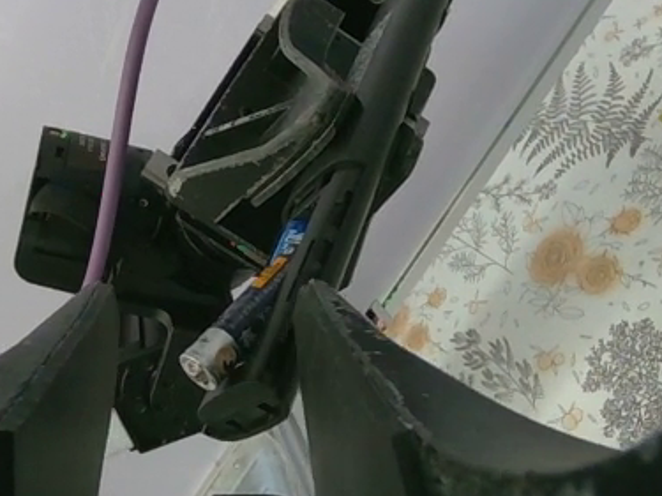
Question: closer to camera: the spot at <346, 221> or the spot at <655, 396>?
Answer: The spot at <346, 221>

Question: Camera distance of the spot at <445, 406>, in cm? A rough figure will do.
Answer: 9 cm

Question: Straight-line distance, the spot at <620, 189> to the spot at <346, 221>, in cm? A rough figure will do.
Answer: 42 cm

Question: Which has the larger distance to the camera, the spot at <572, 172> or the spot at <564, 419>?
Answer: The spot at <572, 172>

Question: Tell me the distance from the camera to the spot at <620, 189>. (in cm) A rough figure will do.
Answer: 55 cm

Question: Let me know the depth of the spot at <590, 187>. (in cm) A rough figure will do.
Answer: 57 cm

